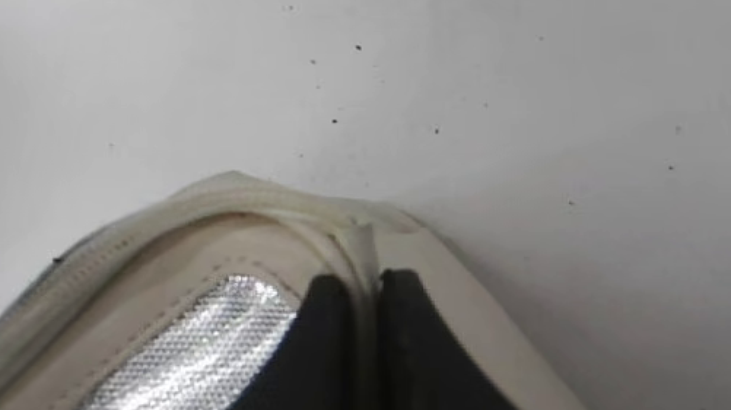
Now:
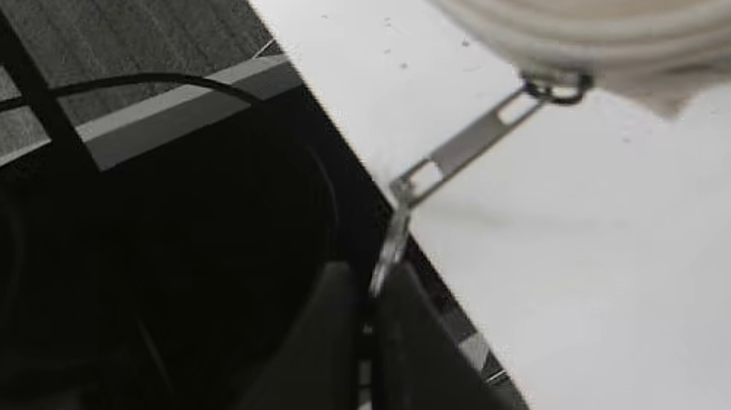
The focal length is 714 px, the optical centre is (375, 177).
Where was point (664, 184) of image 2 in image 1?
out of view
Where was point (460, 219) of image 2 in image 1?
out of view
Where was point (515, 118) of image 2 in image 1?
out of view
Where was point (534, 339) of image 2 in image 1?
out of view
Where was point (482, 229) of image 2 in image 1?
out of view
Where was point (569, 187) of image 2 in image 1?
out of view
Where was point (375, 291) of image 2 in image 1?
on the gripper
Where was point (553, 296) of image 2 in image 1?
out of view
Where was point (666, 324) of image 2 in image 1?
out of view
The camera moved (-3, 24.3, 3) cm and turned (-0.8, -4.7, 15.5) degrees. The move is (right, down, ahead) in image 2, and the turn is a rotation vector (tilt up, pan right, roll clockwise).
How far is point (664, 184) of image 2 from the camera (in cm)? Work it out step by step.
In image 1: out of view, so can't triangulate
Depth ≈ 22.0 cm
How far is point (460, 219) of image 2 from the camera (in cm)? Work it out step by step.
In image 1: out of view, so can't triangulate
Depth ≈ 24.9 cm
